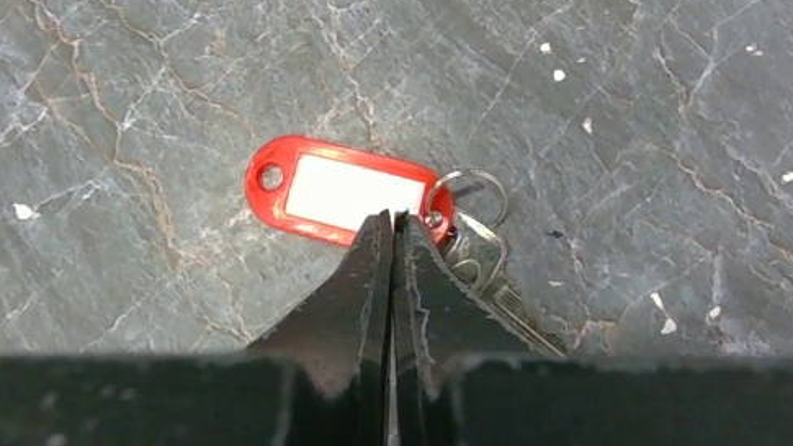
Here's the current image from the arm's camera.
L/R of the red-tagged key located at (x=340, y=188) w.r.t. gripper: Left
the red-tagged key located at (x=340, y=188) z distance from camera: 6.3 inches
